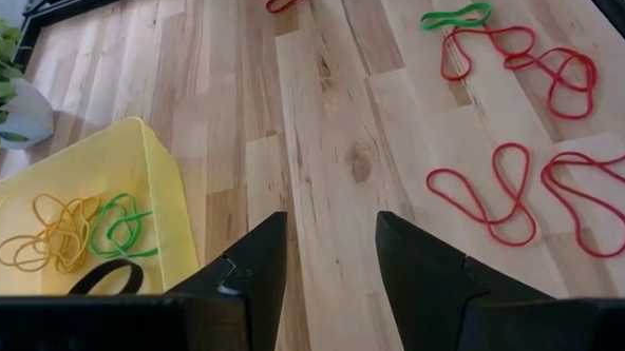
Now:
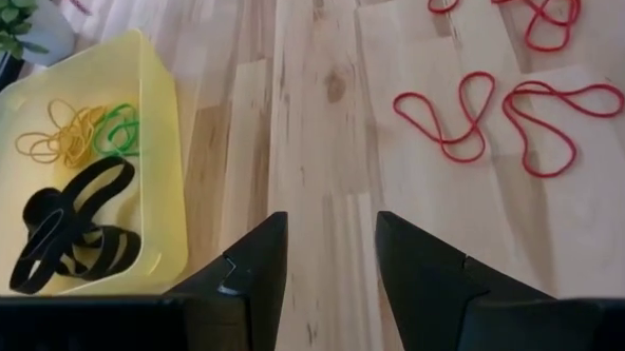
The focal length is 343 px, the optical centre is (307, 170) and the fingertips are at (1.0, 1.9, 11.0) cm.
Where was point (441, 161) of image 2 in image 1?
[491, 245]
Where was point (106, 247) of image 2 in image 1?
out of view
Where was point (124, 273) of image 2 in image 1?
out of view
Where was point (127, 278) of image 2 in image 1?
out of view
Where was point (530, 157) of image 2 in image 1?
[584, 235]
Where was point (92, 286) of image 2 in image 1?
out of view
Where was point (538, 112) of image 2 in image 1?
[581, 184]
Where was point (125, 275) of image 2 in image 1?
out of view
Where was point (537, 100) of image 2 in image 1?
[577, 171]
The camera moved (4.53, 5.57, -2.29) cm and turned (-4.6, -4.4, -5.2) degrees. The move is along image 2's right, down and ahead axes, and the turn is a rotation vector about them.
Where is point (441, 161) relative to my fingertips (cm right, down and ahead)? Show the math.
Match in image 1: (491, 245)
Lens distortion: small
Without the rotation = (491, 245) rotated by (4.6, 4.4, 5.2) degrees = (516, 237)
Parallax in y = 237 - 161 = 76 px
Pixels from centre = 237 - 170 = 67 px
Depth = (focal length * move down - pixels from centre * move ahead) / parallax = (343 * 5.57 - 67 * (-2.29)) / 76 = (1910.51 - (-153.43)) / 76 = 2063.94 / 76 = 27.2 cm
Right of the camera = (x - centre x) * depth / focal length = (441 - 307) * 27.2 / 343 = 10.6 cm
Down from the camera = (y - centre y) * depth / focal length = (161 - 170) * 27.2 / 343 = -0.7 cm
From the fingertips = (right, down, depth) - fingertips = (10.6, -0.7, 27.2) - (1.0, 1.9, 11.0) = (9.6, -2.6, 16.2) cm
If I closed now, would that point be between the fingertips? no
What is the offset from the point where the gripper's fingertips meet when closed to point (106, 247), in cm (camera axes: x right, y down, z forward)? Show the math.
Match in image 1: out of view, so can't triangulate
Estimated depth ~ 29.6 cm
Right of the camera ~ -17.6 cm
Down from the camera ~ 6.7 cm
From the fingertips = (right, down, depth) - fingertips = (-17.6, 6.7, 29.6) - (1.0, 1.9, 11.0) = (-18.6, 4.8, 18.6) cm
If I closed now, would that point be between the fingertips? no
